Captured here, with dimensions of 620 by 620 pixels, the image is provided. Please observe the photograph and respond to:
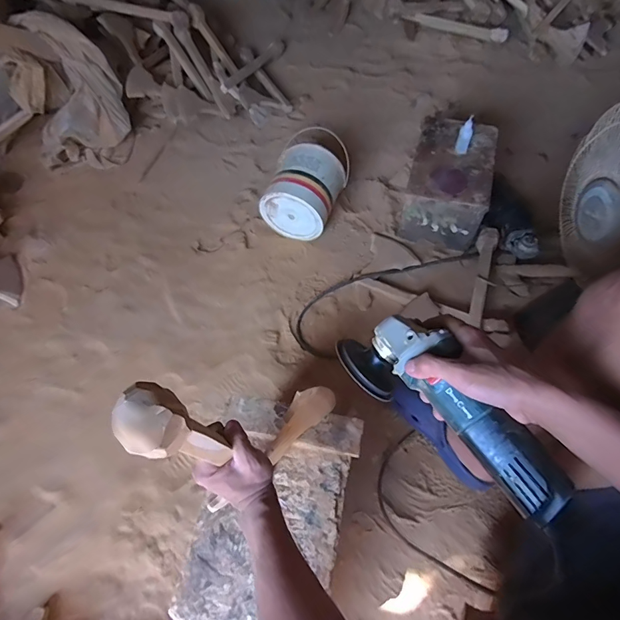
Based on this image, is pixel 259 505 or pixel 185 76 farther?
pixel 185 76

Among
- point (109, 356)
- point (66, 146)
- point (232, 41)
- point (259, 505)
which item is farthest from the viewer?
point (232, 41)

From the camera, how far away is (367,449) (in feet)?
2.656

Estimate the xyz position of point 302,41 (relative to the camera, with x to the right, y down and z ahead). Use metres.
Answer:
(-0.030, -1.052, 1.563)

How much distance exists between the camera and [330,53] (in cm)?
152.0

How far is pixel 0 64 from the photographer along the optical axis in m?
1.071

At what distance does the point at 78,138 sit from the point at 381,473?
1.254m

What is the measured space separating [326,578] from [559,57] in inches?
68.64

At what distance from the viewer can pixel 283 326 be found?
972 millimetres

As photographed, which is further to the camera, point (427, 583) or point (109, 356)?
point (109, 356)

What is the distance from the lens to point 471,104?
1.432 metres

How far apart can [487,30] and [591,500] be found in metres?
1.537

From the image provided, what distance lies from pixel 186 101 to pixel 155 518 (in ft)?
3.863

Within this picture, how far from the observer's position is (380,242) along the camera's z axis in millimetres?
1087

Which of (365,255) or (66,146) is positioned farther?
(66,146)

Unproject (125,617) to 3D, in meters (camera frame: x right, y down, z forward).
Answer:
(-0.312, 0.519, 0.674)

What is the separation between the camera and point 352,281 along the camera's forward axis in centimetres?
102.5

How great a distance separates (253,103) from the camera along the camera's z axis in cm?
131.9

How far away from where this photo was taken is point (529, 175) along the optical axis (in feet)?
4.014

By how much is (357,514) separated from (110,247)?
3.013 feet

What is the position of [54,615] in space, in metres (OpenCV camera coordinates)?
(-0.429, 0.514, 0.671)

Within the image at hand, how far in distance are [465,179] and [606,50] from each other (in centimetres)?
95.5

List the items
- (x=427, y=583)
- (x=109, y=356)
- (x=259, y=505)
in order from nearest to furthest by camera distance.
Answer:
(x=259, y=505) → (x=427, y=583) → (x=109, y=356)
